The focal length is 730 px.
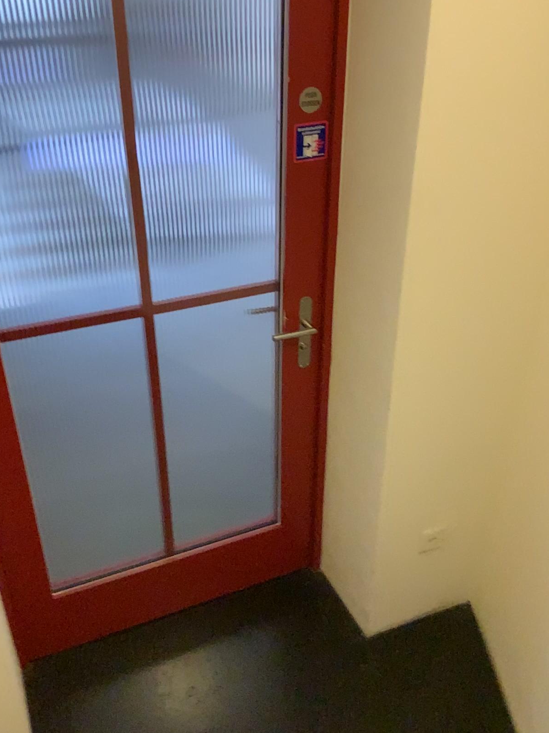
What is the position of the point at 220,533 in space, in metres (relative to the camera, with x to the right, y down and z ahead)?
(-0.18, 0.56, 2.45)

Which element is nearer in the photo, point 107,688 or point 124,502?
point 107,688

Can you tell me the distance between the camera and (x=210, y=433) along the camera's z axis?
328cm

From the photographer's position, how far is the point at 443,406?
6.49 feet

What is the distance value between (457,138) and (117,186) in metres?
2.31

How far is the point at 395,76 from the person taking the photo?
1.56 metres

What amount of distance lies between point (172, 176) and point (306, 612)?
6.02ft

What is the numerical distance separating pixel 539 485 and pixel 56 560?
65.0 inches

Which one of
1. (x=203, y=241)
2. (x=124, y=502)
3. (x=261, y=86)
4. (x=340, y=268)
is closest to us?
(x=340, y=268)

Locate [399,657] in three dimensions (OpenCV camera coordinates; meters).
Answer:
(0.38, 0.90, 2.29)

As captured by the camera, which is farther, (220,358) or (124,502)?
(220,358)

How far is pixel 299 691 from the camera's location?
7.20ft

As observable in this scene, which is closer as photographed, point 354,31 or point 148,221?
point 354,31

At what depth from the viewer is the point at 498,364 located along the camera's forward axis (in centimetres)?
197

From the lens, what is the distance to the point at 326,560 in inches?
95.3

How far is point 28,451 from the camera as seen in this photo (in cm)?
312

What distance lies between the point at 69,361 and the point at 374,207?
7.98 ft

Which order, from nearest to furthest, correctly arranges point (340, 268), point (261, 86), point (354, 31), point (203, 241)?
1. point (354, 31)
2. point (340, 268)
3. point (261, 86)
4. point (203, 241)

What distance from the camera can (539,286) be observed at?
1.85 metres

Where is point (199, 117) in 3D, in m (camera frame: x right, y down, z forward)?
(-0.30, -1.00, 2.89)

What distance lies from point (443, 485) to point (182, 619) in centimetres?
96

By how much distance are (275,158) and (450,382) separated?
0.87 metres

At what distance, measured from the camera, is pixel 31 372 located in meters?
3.68
